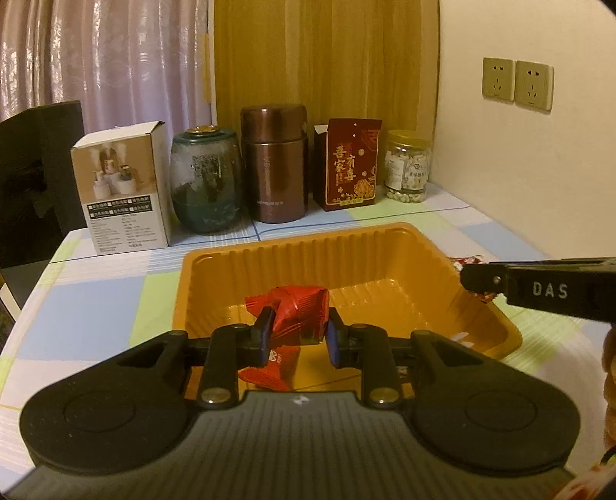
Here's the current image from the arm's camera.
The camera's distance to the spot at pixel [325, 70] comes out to 0.480 m.
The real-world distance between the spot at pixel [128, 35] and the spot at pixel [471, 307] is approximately 1.516 m.
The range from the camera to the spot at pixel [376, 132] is 0.477 m.
